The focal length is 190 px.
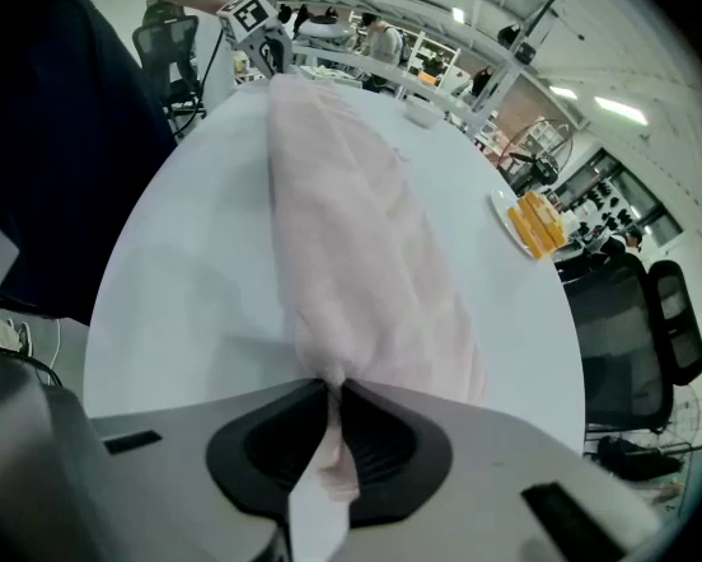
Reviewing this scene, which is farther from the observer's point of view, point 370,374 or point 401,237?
point 401,237

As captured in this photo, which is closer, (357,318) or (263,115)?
(357,318)

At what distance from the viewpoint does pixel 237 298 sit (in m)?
0.116

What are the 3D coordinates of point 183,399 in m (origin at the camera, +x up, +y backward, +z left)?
(-0.074, -0.080, 0.101)

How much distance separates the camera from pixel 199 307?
0.346 feet

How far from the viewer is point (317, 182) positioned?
16.5 centimetres

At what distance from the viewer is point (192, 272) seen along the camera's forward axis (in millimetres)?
112

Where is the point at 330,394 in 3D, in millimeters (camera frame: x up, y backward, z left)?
(-63, -96, 11)

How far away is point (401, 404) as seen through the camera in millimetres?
74

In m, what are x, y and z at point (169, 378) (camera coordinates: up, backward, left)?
(-0.062, -0.082, 0.112)

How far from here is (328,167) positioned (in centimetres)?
17.9

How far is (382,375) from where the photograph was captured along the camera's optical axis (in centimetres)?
12.6

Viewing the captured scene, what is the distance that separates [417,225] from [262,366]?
19.1cm

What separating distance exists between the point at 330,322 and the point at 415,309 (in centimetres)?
7.1

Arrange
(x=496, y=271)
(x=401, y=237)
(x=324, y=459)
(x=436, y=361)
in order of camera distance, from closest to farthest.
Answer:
(x=324, y=459)
(x=436, y=361)
(x=401, y=237)
(x=496, y=271)

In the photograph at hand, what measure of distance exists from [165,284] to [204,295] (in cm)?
3.5

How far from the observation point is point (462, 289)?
179 mm

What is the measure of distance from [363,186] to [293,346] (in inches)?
6.33

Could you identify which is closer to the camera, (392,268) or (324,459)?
(324,459)

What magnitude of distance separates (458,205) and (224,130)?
345 mm

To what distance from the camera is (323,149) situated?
0.639ft

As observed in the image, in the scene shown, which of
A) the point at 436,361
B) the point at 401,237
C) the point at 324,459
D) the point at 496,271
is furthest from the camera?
the point at 496,271

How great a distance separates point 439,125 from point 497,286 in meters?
0.520
